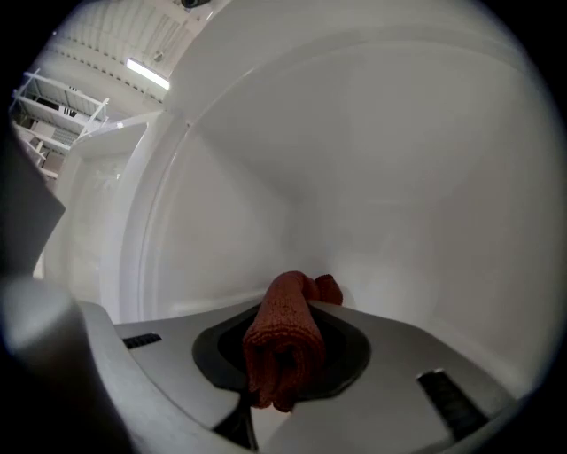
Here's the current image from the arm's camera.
Distance between pixel (398, 236) and pixel (238, 266) please
Give it in centimetres.
Answer: The actual distance between pixel (398, 236) and pixel (238, 266) is close to 17.5 centimeters.
Guess how far pixel (238, 266) is from the lens. Give it in centimetres.
Answer: The z-distance from the camera to pixel (238, 266) is 13.1 centimeters.
Which is nearer to us in this shot, pixel (362, 230) or pixel (173, 162)?
Answer: Between pixel (362, 230) and pixel (173, 162), the one more in the foreground is pixel (173, 162).
Is the separation between pixel (267, 278) and the camera under 10 centimeters?
Answer: no
Judge whether pixel (243, 269) lies more than 7 centimeters away from the camera.
Answer: yes
Depth of pixel (398, 236) from the viewer, in centimetres?
Answer: Looking through the camera, pixel (398, 236) is about 12.1 centimeters away.
Camera-to-pixel (197, 283) range, in centimetres?
Answer: The depth at pixel (197, 283) is 9.6 centimeters.
